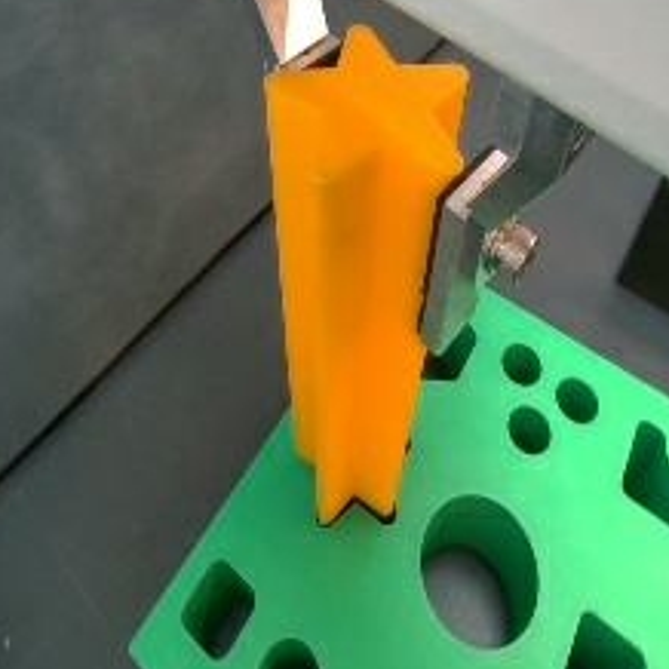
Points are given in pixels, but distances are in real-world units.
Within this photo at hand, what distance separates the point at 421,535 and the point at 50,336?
25.3cm

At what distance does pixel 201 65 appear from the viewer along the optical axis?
0.374m

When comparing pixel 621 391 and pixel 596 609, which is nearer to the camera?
pixel 596 609

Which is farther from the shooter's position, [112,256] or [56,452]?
[112,256]

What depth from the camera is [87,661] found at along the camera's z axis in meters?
0.247

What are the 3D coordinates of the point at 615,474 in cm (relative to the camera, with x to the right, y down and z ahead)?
(13.8, 5.2, 23.1)

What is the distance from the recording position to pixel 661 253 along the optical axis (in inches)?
12.68

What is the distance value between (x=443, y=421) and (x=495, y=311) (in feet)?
0.222

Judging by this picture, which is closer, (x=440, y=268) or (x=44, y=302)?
(x=440, y=268)

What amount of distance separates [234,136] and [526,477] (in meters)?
0.289

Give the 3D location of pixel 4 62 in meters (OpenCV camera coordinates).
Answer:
(-0.207, -0.128, 0.306)

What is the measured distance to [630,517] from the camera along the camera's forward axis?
0.221m

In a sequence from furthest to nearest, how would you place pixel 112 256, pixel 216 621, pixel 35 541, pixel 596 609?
1. pixel 112 256
2. pixel 35 541
3. pixel 216 621
4. pixel 596 609

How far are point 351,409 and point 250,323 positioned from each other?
189 millimetres

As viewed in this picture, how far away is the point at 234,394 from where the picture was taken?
1.060 feet

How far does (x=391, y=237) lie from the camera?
0.427 feet

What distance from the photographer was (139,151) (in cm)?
34.7

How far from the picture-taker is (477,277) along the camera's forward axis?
0.122 meters

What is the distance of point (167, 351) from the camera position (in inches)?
13.50

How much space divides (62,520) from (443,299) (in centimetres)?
26.5

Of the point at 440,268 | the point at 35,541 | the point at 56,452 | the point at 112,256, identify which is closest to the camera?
the point at 440,268

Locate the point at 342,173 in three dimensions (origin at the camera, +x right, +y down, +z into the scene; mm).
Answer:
(2, -28, 113)

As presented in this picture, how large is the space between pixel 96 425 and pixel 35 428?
36 mm
